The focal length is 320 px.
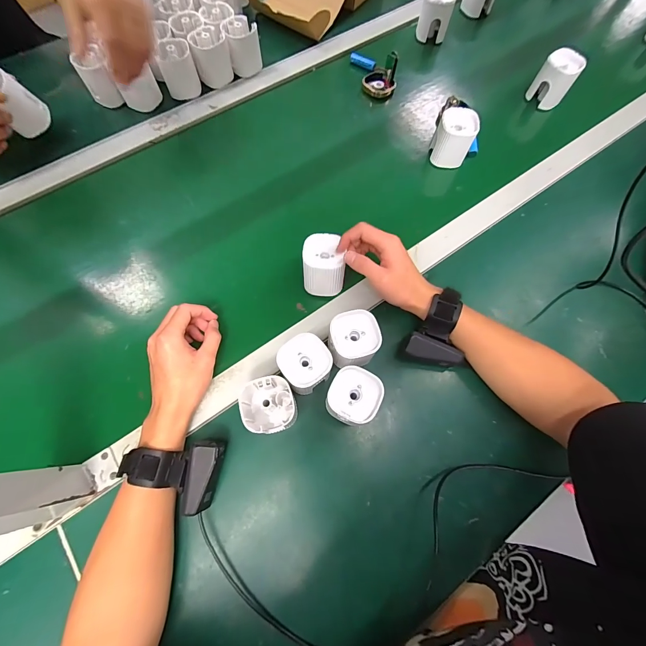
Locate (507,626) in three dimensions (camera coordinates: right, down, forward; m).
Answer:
(0.139, 0.228, 0.241)

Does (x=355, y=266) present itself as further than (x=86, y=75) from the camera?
No

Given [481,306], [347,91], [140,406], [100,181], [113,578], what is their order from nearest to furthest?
[113,578], [140,406], [481,306], [100,181], [347,91]

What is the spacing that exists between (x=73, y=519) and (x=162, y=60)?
2.156 ft

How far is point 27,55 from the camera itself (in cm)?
60.9

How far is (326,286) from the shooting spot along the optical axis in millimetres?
425

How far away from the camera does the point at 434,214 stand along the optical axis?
502 mm

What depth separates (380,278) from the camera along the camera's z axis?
14.65 inches

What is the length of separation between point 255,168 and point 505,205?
18.00 inches

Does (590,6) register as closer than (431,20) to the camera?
No

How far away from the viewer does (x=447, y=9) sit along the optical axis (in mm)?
603

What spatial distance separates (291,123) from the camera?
62.1 cm

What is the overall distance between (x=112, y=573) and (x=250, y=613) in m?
0.14

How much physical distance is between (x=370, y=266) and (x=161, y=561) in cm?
36.6

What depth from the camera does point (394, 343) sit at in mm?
419

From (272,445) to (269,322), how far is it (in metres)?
0.16

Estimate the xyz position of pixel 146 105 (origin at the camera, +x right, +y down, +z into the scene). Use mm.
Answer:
(-311, -383, 566)

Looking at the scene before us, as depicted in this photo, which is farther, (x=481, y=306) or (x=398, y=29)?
(x=398, y=29)

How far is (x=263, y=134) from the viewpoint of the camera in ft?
2.03

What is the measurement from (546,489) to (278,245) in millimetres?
451

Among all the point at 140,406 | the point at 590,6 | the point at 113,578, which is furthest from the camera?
the point at 590,6

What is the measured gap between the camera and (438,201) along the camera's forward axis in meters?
0.51

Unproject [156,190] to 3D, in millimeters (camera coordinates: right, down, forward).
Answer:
(-287, -228, 550)
